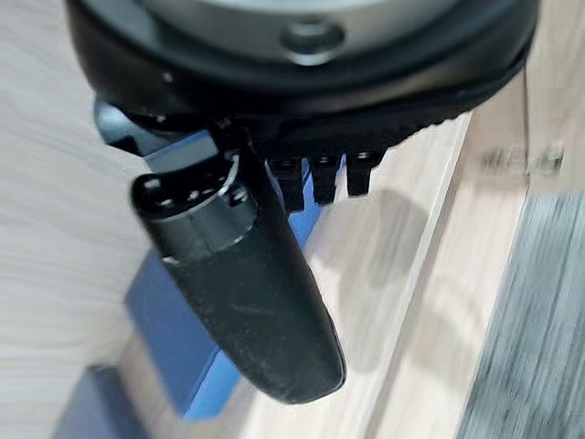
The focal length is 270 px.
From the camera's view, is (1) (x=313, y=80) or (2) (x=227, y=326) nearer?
(1) (x=313, y=80)

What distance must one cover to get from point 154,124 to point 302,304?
56 millimetres

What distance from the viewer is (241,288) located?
0.215 ft

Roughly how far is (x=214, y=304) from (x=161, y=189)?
0.095 feet

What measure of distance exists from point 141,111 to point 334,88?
0.119 ft

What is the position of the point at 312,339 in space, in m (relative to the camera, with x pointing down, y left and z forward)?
(0.033, -0.006, 0.082)

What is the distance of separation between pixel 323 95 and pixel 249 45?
1.4 centimetres

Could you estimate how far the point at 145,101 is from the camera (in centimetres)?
5.1

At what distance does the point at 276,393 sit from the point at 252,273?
47 mm

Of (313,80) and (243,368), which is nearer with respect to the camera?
(313,80)

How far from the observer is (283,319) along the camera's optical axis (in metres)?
0.074

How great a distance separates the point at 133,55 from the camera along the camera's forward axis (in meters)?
0.045

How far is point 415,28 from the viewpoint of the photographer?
0.143 feet

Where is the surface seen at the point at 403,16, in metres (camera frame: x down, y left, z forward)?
(-0.033, -0.017, 0.043)

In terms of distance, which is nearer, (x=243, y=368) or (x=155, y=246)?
(x=155, y=246)

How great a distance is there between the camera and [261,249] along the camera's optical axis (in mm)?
65

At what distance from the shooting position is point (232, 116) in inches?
2.08

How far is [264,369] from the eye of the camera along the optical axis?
0.262ft

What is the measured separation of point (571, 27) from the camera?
14.5 centimetres

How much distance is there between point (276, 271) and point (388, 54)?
49mm

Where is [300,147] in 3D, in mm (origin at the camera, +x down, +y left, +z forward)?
(-19, -2, 65)
